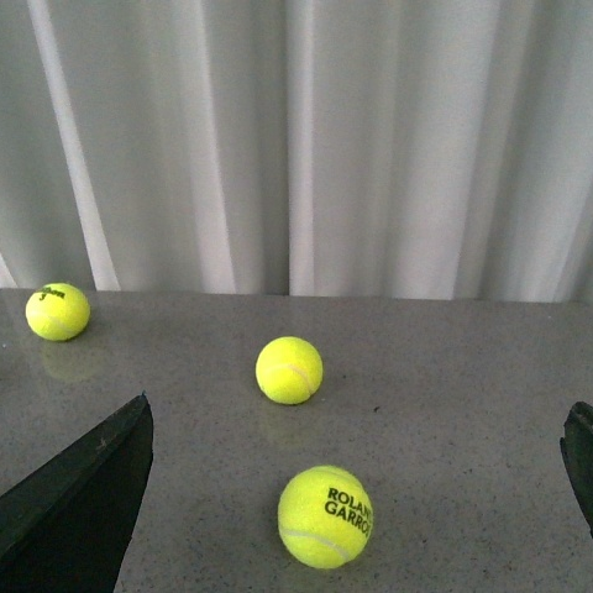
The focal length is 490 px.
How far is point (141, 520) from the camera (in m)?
0.387
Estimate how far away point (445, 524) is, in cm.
38.8
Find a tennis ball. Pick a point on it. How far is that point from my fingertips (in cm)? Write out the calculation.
Where the fingertips would meet: pixel (348, 413), depth ≈ 10.0 cm
Tennis ball: pixel (288, 363), depth ≈ 47.4 cm
Forward = object depth − fingertip depth = 47.4 − 10.0 = 37.4 cm
Right of the fingertips ≈ -2.8 cm
Down from the fingertips ≈ 3.7 cm
Distance = √(forward² + right² + down²) = √(37.4² + (-2.8)² + 3.7²) = 37.7 cm
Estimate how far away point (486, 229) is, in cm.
68.5
